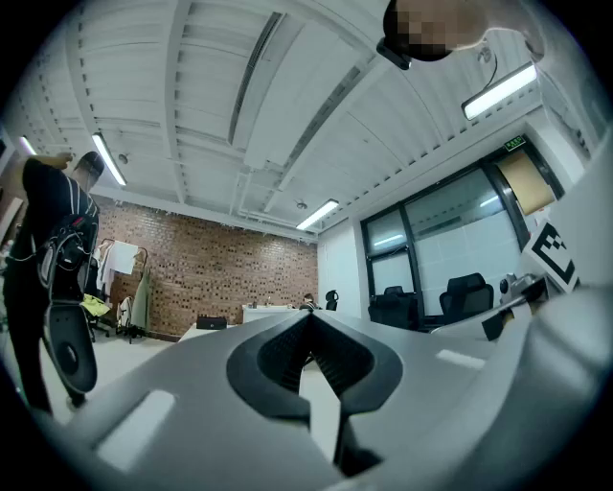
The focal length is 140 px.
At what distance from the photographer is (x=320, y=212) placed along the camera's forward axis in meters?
2.482

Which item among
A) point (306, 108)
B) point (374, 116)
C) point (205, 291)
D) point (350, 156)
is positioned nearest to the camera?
point (306, 108)

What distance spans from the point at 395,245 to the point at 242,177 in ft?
9.494

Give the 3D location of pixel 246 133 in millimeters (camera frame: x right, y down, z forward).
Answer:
(-651, -1152, 1243)

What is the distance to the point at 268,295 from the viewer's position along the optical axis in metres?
2.889

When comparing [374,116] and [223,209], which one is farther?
[223,209]

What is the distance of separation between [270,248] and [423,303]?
312.8cm

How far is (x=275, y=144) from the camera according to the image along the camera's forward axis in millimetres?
1374

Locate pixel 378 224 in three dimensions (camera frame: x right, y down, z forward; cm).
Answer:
(145.5, -37.1, 279.9)

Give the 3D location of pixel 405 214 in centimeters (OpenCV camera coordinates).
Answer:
(175.0, -51.3, 229.1)

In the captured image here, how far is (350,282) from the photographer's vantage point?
107.45 inches

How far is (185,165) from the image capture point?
1776 mm

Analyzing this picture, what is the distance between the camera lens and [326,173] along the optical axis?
215.8cm

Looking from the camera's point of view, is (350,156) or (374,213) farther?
(374,213)

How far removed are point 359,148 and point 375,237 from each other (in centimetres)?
176.7

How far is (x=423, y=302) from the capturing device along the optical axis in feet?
5.886

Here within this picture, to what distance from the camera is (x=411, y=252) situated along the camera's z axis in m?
2.076

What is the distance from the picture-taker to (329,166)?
2.024 m

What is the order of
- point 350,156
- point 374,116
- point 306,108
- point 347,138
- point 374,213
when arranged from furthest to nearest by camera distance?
point 374,213
point 350,156
point 347,138
point 374,116
point 306,108

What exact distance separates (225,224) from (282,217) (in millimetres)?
1296

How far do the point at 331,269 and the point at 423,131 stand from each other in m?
2.998

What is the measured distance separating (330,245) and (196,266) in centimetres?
289.7
